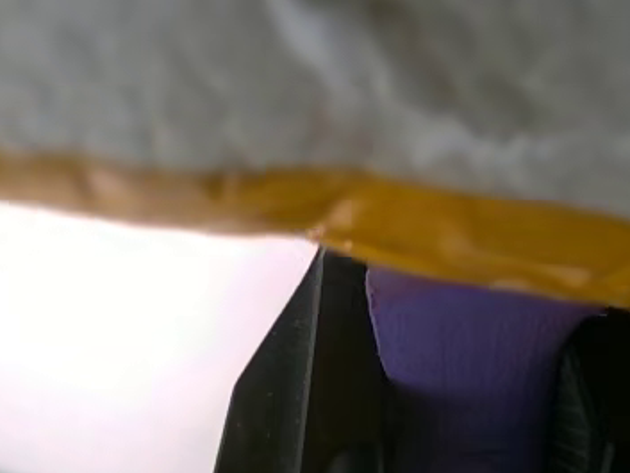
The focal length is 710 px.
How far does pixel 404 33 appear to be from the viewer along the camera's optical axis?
47mm

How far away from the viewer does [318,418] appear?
0.209 feet

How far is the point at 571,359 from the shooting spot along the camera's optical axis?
0.070 metres

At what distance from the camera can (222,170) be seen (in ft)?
0.192

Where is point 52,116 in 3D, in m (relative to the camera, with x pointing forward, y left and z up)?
(0.055, 0.020, 0.009)

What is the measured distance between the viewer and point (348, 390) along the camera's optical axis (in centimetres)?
6.5

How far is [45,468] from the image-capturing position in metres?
0.841

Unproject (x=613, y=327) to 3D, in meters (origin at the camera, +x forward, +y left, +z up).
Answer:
(0.071, -0.031, -0.010)

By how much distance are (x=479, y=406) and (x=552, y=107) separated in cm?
3.6

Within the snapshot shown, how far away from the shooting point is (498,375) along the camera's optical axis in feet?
0.235

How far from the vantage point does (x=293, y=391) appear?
6.6 centimetres

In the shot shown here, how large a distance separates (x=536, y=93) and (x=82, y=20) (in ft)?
0.106

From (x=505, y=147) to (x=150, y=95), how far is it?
27mm

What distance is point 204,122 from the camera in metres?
0.054

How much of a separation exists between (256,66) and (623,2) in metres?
0.025

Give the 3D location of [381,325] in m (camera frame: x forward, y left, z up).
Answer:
(0.070, -0.007, -0.009)
